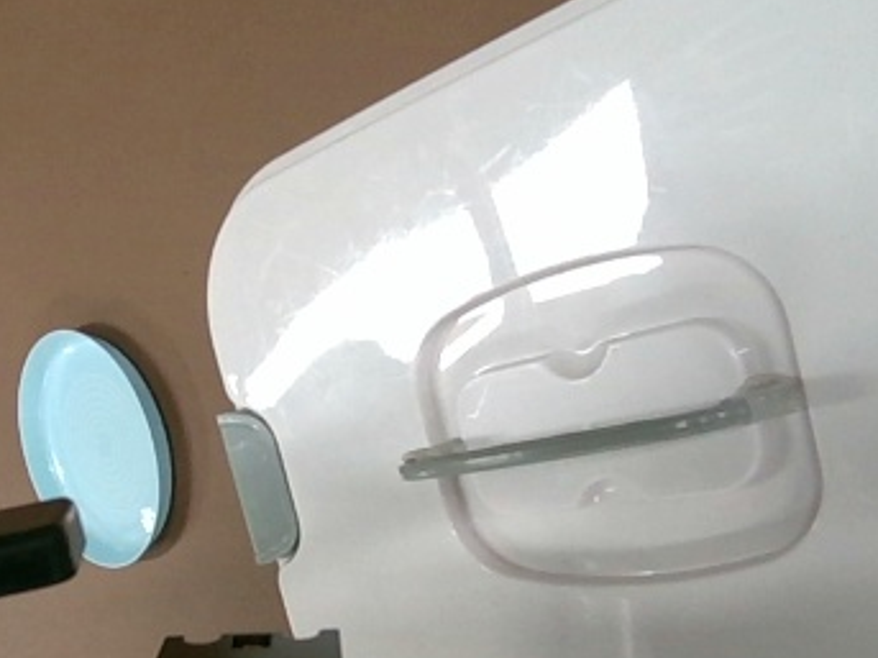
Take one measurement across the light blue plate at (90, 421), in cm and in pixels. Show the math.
Physical span ~ 18.8 cm
Opposite edges: (56, 330), (133, 561)
Span in the image = sqrt((133 - 56)**2 + (561 - 330)**2) = 243 px
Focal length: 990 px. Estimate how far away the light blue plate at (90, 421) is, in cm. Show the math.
Distance from the camera = focal length * physical span / span in the image = 990 * 18.8 / 243 = 76.6 cm
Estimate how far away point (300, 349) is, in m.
0.38
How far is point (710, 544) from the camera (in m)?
0.29
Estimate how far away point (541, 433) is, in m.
0.32
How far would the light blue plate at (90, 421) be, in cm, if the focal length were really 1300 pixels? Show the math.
Distance from the camera = focal length * physical span / span in the image = 1300 * 18.8 / 243 = 100.6 cm
